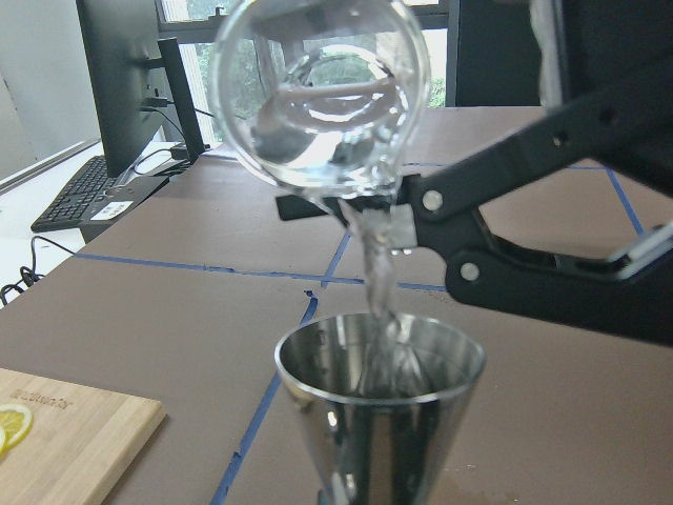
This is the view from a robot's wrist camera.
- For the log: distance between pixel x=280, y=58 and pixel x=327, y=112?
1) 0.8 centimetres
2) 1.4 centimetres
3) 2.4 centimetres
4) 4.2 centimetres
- 3
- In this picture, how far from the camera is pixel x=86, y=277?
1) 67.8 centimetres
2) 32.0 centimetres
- 1
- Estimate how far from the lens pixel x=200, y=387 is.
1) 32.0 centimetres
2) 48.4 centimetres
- 2
